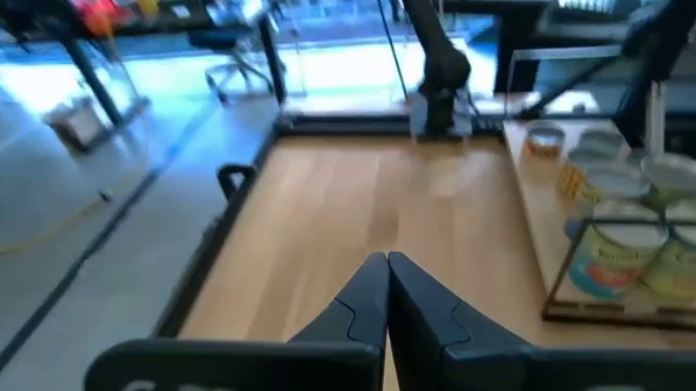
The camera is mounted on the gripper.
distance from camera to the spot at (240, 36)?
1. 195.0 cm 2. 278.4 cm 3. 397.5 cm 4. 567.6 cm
2
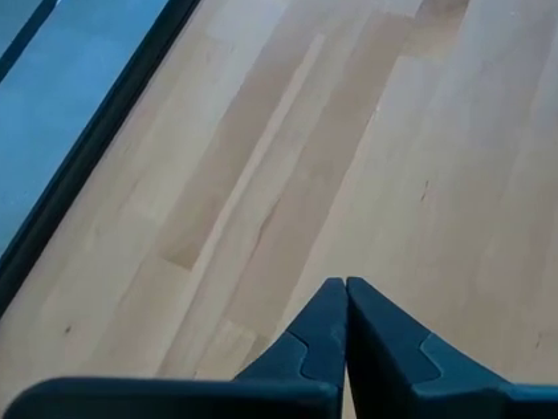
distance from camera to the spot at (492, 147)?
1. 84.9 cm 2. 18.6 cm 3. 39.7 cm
3
